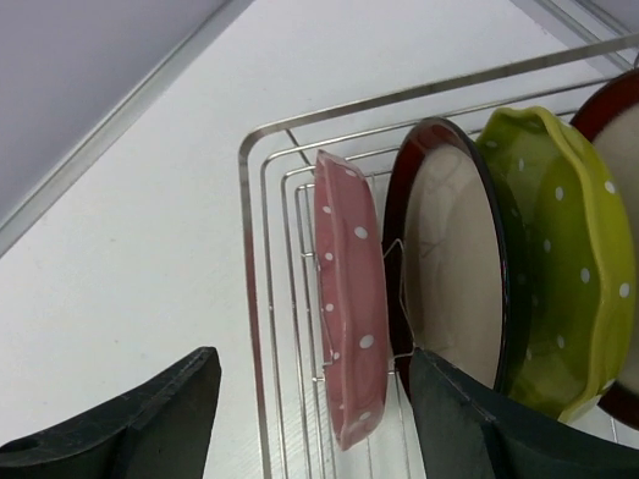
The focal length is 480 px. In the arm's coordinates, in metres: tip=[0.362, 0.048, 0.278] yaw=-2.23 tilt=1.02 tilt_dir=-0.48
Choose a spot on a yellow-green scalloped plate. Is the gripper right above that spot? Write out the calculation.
Yellow-green scalloped plate: at (554, 174)
Spot straight below the gripper: (372, 359)
Offset right in the image ≈ 0.095 m
Offset up in the image ≈ 0.096 m
Image right, in the arm's axes = (cos(yaw), sin(yaw)) = (cos(-2.23), sin(-2.23)) = (-0.612, -0.790)
Image up, in the arm's axes = (-sin(yaw), cos(yaw)) = (0.790, -0.612)
Move = offset right × image right + offset up × image up = 0.095 × (-0.612, -0.790) + 0.096 × (0.790, -0.612) = (0.018, -0.134) m
Target = tip + move = (0.362, 0.048) + (0.018, -0.134) = (0.380, -0.086) m
Length of the move = √(0.018² + (-0.134)²) = 0.135 m
Lined up (within 0.02 m)? 0.135 ≥ 0.02, so no
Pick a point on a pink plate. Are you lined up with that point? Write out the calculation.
Pink plate: at (356, 345)
Spot straight below the gripper: (372, 359)
Offset right in the image ≈ -0.006 m
Offset up in the image ≈ 0.008 m
Image right, in the arm's axes = (cos(yaw), sin(yaw)) = (cos(-2.23), sin(-2.23)) = (-0.612, -0.790)
Image up, in the arm's axes = (-sin(yaw), cos(yaw)) = (0.790, -0.612)
Move = offset right × image right + offset up × image up = -0.006 × (-0.612, -0.790) + 0.008 × (0.790, -0.612) = (0.010, 0.000) m
Target = tip + move = (0.362, 0.048) + (0.010, 0.000) = (0.372, 0.048) m
Length of the move = √(0.010² + 0.000²) = 0.010 m
Lined up (within 0.02 m)? 0.010 < 0.02, so yes
